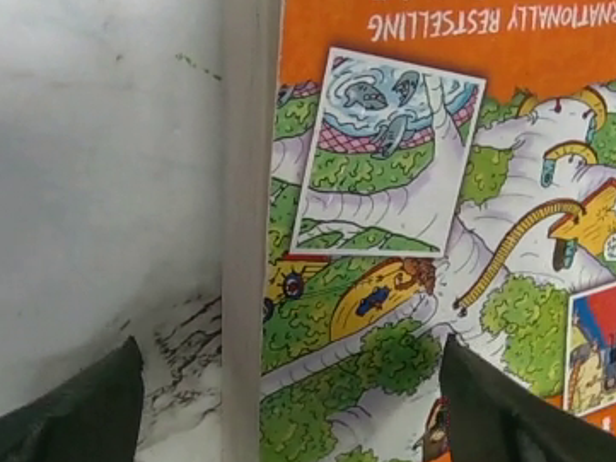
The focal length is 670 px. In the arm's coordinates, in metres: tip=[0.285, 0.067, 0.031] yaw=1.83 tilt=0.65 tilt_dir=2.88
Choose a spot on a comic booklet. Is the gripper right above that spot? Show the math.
Comic booklet: at (516, 41)
Where the gripper would land: (291, 364)
Error right in the image ≈ 0.046 m
Error up in the image ≈ 0.068 m
Image right, in the arm's axes = (cos(yaw), sin(yaw)) = (cos(1.83), sin(1.83)) = (-0.256, 0.967)
Image up, in the arm's axes = (-sin(yaw), cos(yaw)) = (-0.967, -0.256)
Move = error right × image right + error up × image up = 0.046 × (-0.256, 0.967) + 0.068 × (-0.967, -0.256) = (-0.078, 0.027) m
New position = tip + move = (0.285, 0.067) + (-0.078, 0.027) = (0.207, 0.094) m
Length of the move = √((-0.078)² + 0.027²) = 0.083 m
Lined up (within 0.02 m)? 0.083 ≥ 0.02, so no
